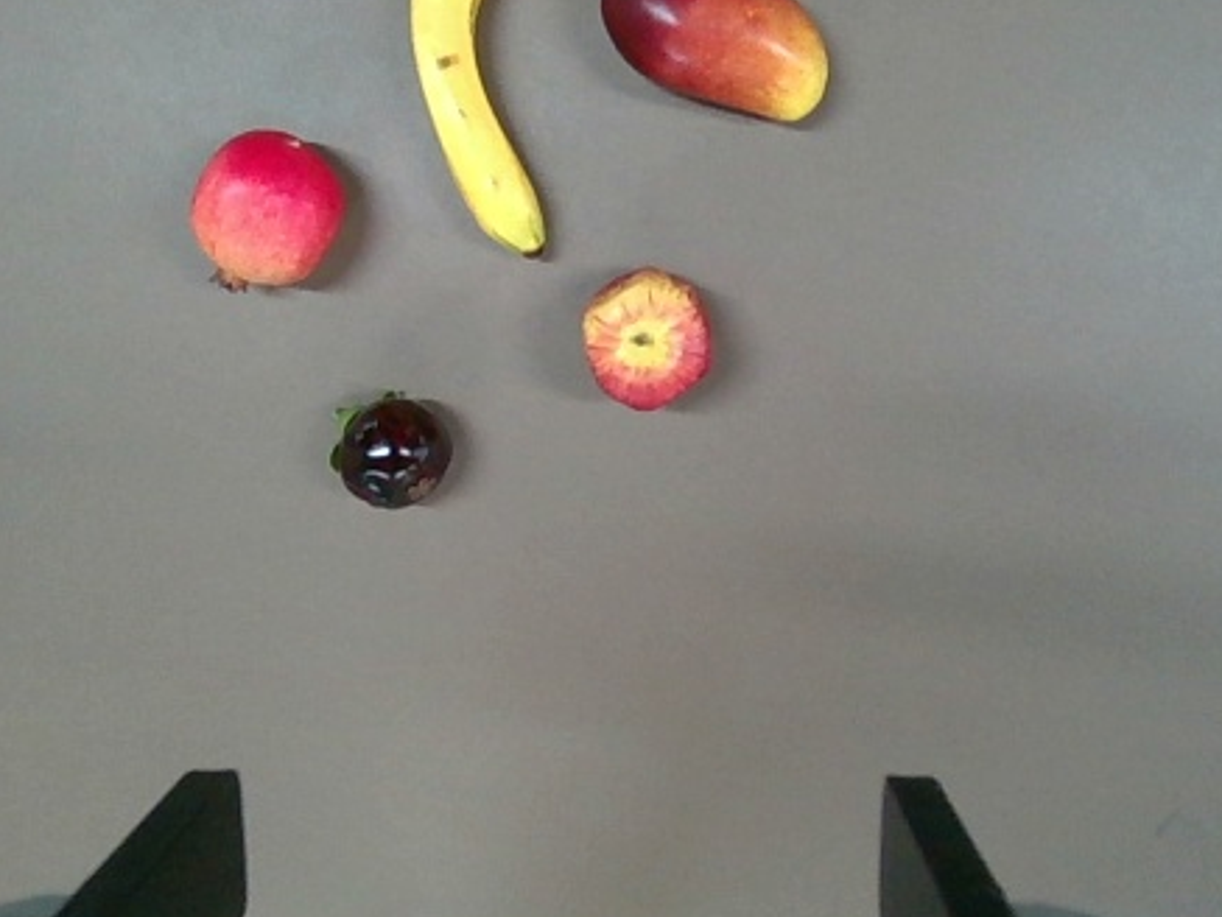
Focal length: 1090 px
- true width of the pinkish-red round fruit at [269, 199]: 75 millimeters
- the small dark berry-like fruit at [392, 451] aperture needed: 58 millimeters
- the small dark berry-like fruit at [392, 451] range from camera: 575 millimeters
